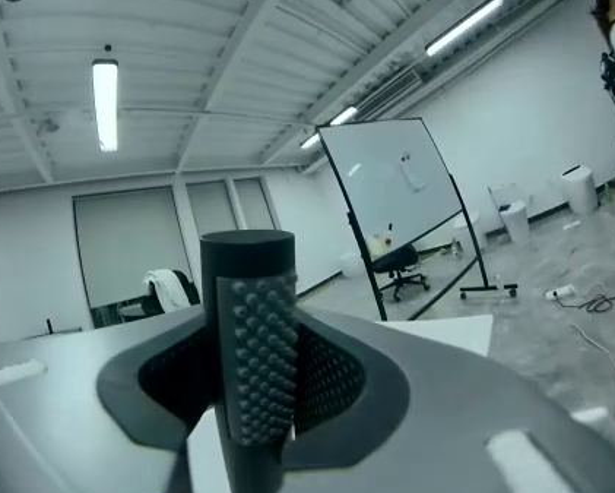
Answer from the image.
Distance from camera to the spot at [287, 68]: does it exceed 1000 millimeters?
Yes
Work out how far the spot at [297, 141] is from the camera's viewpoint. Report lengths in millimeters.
~3837 millimeters
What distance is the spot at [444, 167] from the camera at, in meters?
~1.767 meters
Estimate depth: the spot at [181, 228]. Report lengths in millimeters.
~3079 millimeters
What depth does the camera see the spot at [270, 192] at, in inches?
~170.1 inches
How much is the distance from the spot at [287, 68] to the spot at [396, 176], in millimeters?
~1745 millimeters
